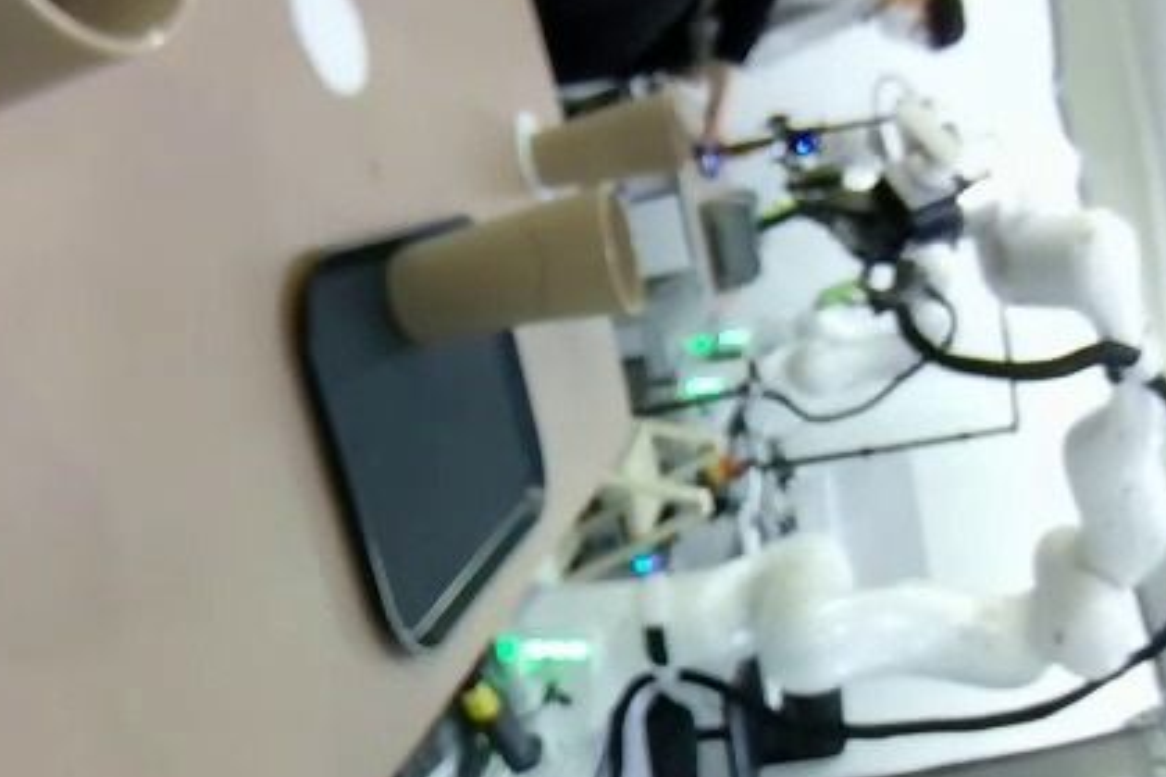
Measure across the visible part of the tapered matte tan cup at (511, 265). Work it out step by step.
Real size ≈ 6.8 cm
Edge pixels: (506, 218), (519, 322)
Size in pixels = √((519 − 506)² + (322 − 218)²) = 105 px
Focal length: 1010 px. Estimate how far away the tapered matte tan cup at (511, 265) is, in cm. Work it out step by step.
Distance from the camera = focal length × real size ÷ size in pixels = 1010 × 6.8 ÷ 105 = 65.4 cm
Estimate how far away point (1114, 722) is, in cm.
384.7
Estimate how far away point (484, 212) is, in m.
0.87
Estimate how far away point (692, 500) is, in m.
2.19
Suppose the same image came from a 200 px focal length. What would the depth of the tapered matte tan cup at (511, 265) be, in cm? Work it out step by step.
Distance from the camera = focal length × real size ÷ size in pixels = 200 × 6.8 ÷ 105 = 13.0 cm
